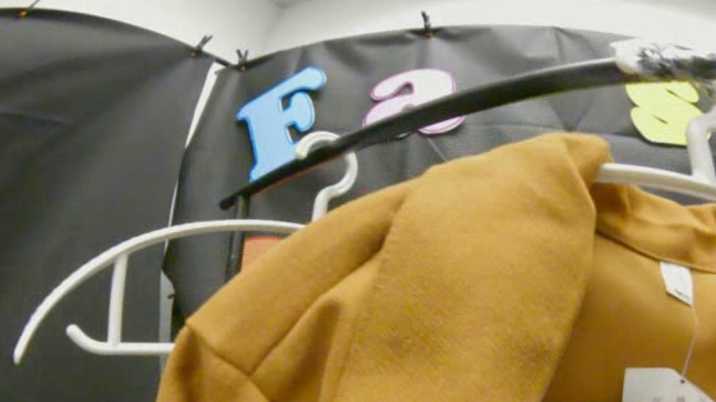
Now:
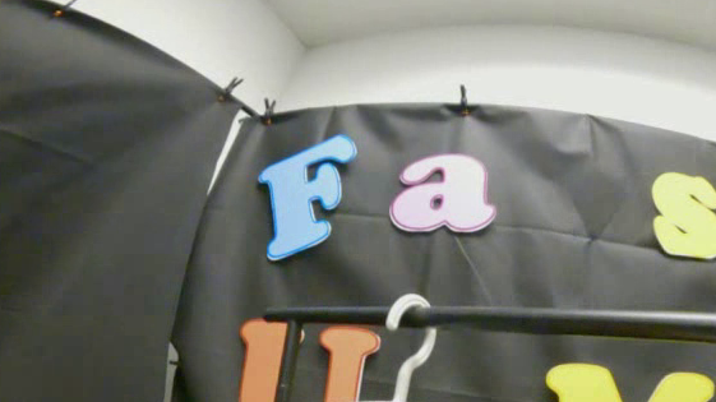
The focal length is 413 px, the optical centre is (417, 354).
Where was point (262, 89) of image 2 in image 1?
[234, 43]
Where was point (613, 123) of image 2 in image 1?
[579, 32]
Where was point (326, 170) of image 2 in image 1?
[299, 98]
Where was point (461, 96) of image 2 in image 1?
[424, 21]
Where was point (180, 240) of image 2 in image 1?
[166, 182]
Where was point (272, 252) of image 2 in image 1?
[253, 176]
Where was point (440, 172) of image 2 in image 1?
[409, 86]
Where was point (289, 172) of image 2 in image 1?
[264, 106]
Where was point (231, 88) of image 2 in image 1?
[202, 45]
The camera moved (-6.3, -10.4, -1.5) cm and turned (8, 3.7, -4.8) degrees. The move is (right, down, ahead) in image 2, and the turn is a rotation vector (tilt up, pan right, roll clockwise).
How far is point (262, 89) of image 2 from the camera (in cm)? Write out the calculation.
Match in image 1: (234, 43)
Lens distortion: too large to triangulate
Depth by eye ≈ 130.7 cm
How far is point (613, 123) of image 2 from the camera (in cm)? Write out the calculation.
Match in image 1: (579, 32)
Lens distortion: too large to triangulate
Depth by eye ≈ 72.5 cm
